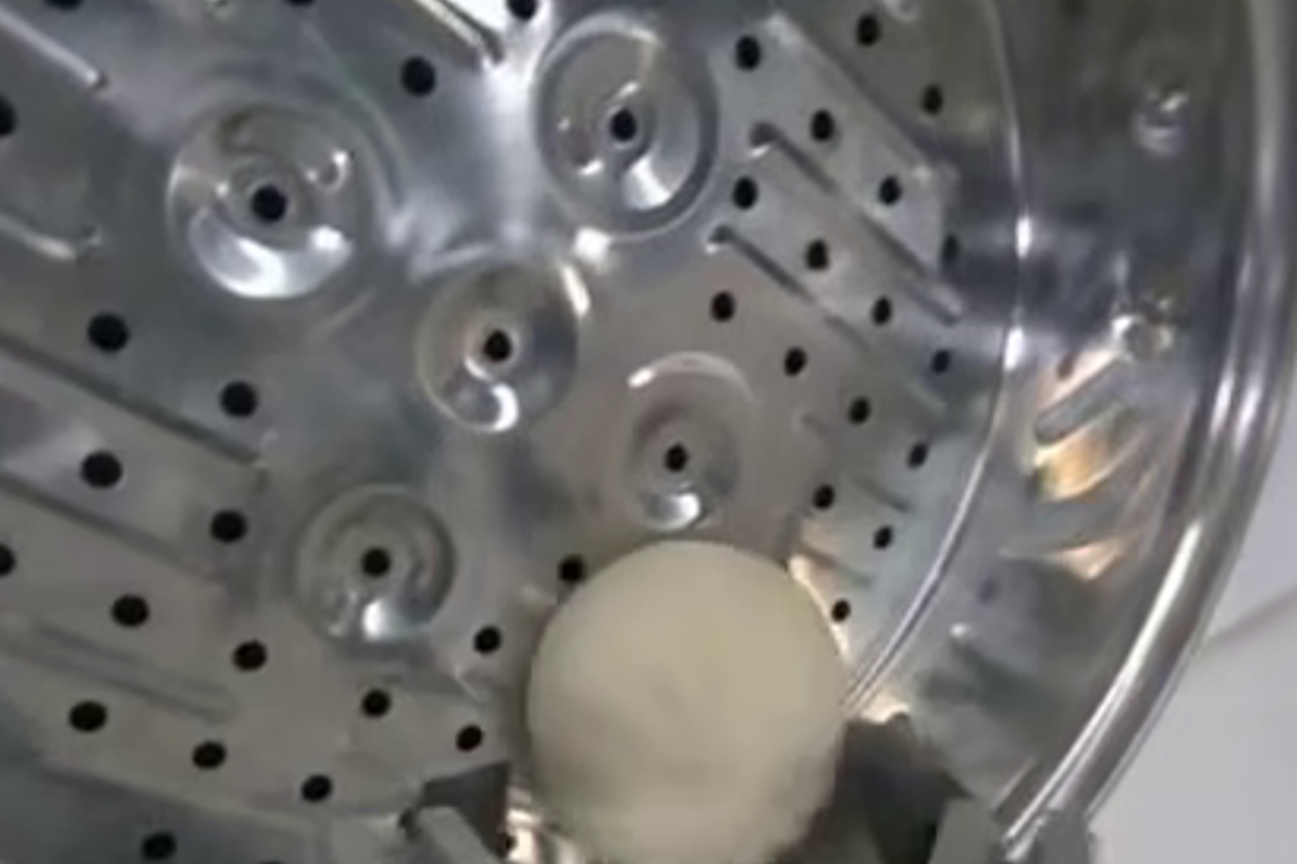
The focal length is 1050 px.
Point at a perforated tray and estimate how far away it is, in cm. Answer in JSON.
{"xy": [257, 422], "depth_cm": 19.6}
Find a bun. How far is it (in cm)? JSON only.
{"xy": [688, 716], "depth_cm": 23.3}
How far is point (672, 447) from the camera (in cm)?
24.4
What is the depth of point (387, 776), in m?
0.230
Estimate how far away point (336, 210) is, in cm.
19.1
